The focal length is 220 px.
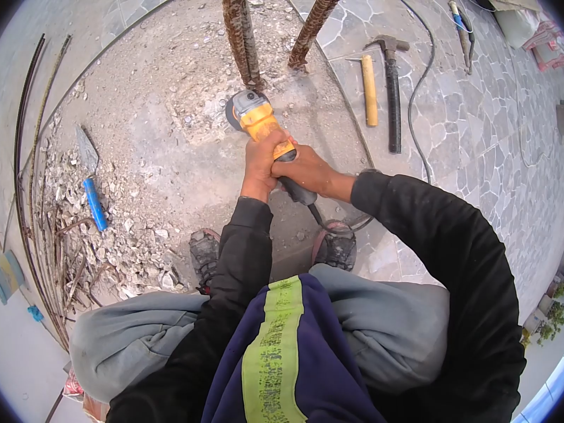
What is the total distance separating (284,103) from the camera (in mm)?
455

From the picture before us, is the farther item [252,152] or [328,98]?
[328,98]

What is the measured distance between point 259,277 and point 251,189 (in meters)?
0.15

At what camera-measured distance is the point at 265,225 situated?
0.38 meters

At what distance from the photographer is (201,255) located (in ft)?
1.68

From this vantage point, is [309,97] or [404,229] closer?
[404,229]

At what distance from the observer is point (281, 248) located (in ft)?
1.86

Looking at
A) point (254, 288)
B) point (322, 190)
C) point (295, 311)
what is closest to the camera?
point (295, 311)

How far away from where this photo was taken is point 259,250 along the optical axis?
0.35m

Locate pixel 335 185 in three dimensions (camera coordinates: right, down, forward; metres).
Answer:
(0.087, -0.043, 0.347)

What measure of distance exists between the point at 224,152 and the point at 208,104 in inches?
4.91

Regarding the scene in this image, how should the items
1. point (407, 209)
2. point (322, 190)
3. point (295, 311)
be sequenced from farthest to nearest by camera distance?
point (322, 190), point (407, 209), point (295, 311)

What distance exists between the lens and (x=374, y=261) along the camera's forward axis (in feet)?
1.85

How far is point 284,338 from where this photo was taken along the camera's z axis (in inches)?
6.63

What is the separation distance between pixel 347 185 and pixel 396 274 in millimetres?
426

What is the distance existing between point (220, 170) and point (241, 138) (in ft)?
0.30

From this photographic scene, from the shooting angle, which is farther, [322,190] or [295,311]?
[322,190]

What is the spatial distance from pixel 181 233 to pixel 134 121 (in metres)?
0.33

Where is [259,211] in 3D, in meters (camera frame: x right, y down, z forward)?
(-0.038, 0.000, 0.368)

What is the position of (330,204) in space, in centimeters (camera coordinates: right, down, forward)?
(11.9, -1.6, 53.1)

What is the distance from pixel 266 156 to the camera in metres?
0.37

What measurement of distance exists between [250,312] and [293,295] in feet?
0.21

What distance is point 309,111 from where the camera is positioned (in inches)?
18.24
